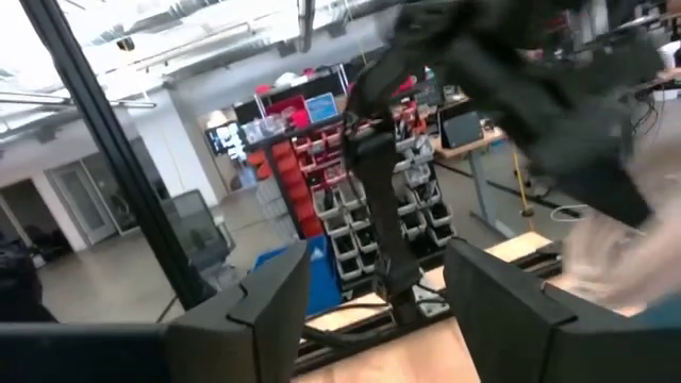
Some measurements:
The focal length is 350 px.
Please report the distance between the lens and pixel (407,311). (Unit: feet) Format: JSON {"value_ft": 2.2}
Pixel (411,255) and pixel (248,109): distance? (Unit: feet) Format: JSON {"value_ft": 13.8}
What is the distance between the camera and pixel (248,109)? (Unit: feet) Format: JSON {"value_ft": 14.6}
